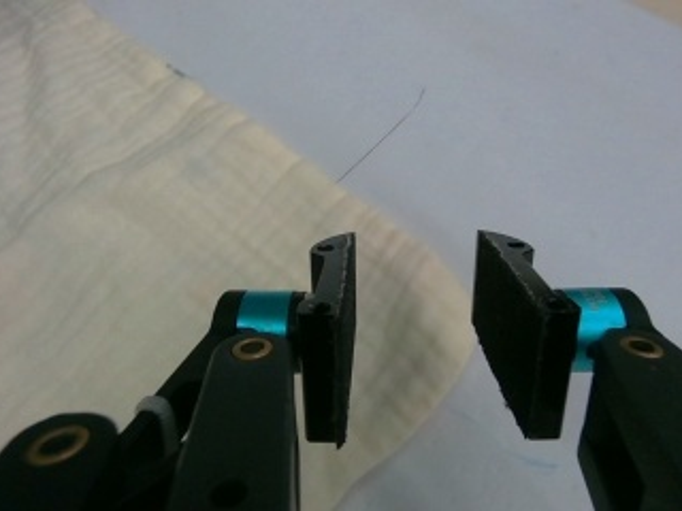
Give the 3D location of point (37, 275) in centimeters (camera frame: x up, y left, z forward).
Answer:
(-0.7, 10.5, 16.7)

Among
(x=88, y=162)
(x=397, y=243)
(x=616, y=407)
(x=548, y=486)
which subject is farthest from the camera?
(x=88, y=162)

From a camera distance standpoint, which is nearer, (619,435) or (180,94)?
(619,435)

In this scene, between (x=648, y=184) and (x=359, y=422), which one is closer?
(x=359, y=422)

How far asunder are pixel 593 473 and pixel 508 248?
0.141 ft

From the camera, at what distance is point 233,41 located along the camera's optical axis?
213 mm

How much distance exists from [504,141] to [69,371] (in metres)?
0.175

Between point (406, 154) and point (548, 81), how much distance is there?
0.074 metres

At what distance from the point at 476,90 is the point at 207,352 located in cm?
16.6

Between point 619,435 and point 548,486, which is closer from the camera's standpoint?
point 619,435

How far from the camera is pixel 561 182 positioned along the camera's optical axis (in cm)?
17.2

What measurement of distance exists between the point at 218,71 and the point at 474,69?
112 mm

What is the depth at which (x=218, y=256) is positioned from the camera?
16.6cm

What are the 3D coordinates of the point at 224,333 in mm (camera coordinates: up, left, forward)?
(-13, 19, 79)

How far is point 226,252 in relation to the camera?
0.166 metres

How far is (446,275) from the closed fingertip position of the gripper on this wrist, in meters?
0.051

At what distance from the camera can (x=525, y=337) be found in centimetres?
7.7

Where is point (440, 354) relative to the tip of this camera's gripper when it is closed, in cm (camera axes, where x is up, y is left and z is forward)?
(-2.5, -1.6, 3.5)

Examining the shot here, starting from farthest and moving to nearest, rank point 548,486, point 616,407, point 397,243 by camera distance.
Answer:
point 397,243, point 548,486, point 616,407

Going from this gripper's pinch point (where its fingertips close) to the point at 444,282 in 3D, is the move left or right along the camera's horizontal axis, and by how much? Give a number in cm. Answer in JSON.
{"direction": "right", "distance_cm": 2.0}

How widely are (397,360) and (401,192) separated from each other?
6.3cm

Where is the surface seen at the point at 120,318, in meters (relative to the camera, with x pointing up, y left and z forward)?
(-0.021, 0.073, 0.158)

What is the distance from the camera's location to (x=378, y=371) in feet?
0.477

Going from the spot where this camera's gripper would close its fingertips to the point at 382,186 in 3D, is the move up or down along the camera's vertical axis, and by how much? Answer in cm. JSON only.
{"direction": "up", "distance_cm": 3.3}

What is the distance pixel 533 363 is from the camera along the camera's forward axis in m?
0.074

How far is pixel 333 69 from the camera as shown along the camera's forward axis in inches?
7.97

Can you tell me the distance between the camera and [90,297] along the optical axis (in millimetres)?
162
